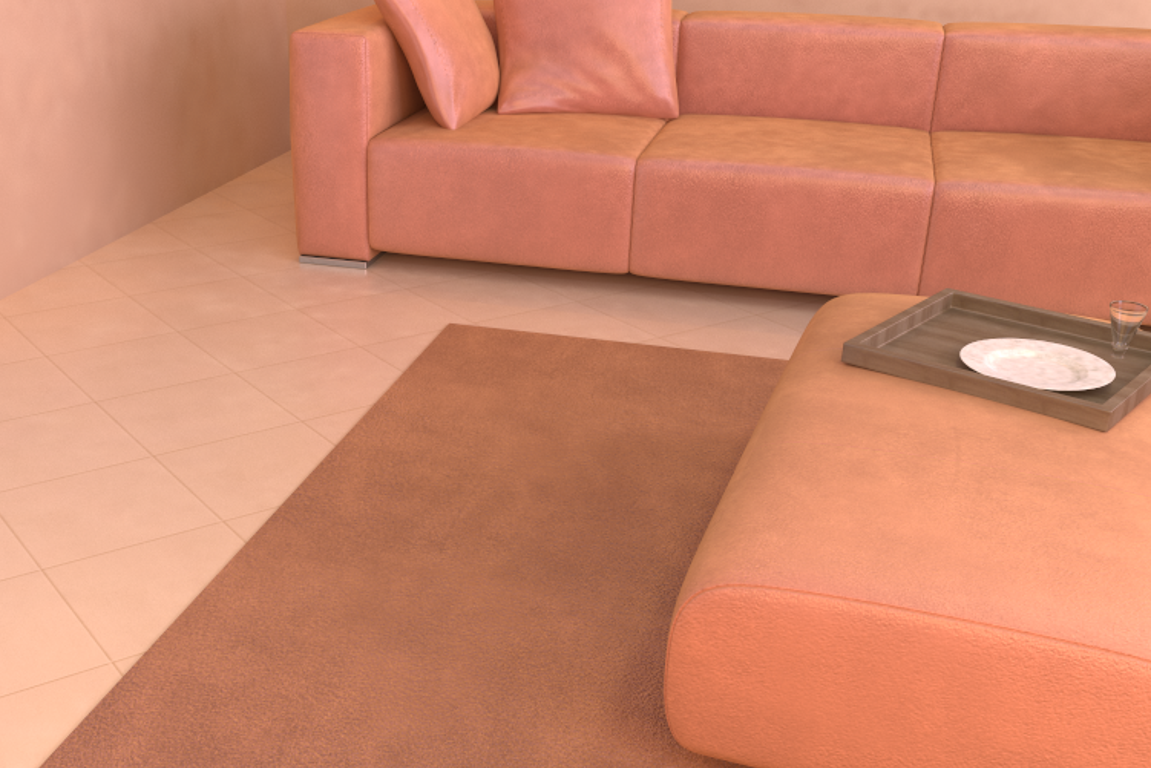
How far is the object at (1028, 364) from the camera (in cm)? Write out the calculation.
Endpoints: (961, 348), (1114, 379)
True size ≈ 25.9 cm
Size in pixels = √((1114 - 961)² + (379 - 348)²) = 156 px
Focal length ≈ 1360 px
Distance = focal length · true size / size in pixels = 1360 · 25.9 / 156 = 225.8 cm
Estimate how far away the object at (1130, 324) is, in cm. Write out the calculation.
Endpoints: (1122, 299), (1122, 355)
True size ≈ 9.4 cm
Size in pixels = 355 - 299 = 56 px
Distance = focal length · true size / size in pixels = 1360 · 9.4 / 56 = 228.3 cm
